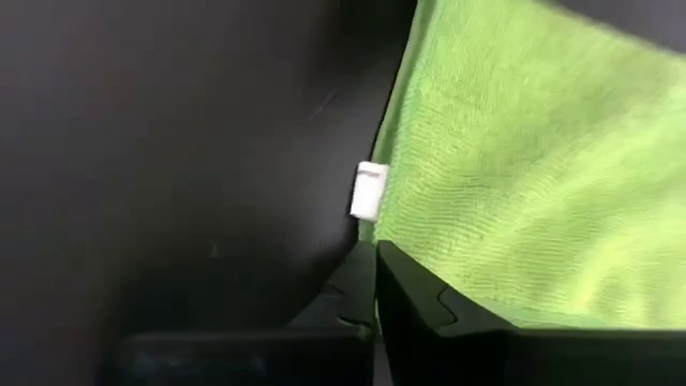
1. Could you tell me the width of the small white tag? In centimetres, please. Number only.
1
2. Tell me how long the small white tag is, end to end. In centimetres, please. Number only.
2
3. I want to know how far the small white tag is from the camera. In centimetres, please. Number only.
13
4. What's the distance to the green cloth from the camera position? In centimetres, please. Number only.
14
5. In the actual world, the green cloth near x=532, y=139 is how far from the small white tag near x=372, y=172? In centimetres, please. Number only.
7
